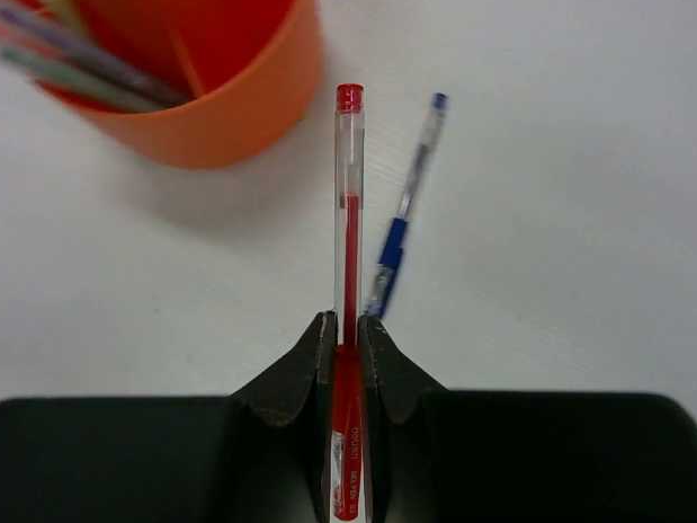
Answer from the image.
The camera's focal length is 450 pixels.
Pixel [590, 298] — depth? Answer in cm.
25.6 centimetres.
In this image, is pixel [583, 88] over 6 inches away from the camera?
Yes.
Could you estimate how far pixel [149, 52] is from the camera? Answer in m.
0.205 metres.
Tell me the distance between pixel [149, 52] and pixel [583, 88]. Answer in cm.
24.8 centimetres.
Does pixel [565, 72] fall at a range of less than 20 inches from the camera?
Yes.
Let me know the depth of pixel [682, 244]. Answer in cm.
25.6 centimetres.
